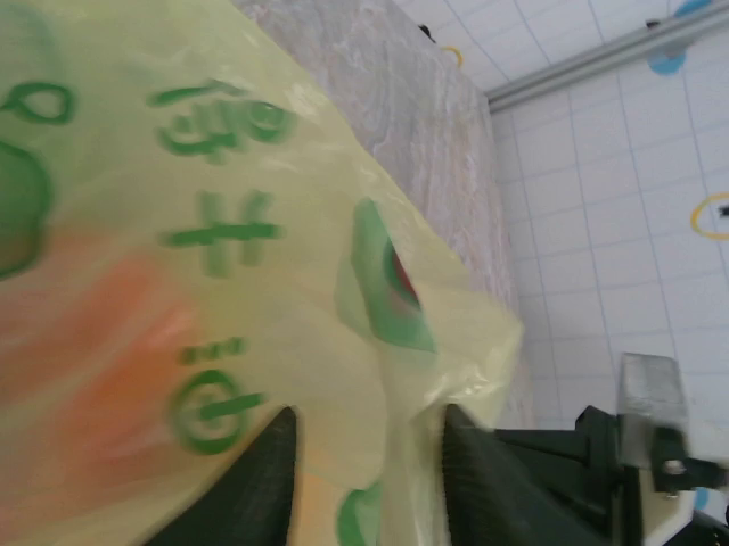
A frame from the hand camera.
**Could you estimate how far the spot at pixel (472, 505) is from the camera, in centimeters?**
7.1 centimeters.

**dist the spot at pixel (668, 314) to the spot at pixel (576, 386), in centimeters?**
17.5 centimeters.

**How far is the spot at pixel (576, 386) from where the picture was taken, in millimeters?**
727 millimeters.

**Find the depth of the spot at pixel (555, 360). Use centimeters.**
74.5 centimeters.

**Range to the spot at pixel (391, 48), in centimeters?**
50.1 centimeters.

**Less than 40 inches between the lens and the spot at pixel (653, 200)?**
Yes.

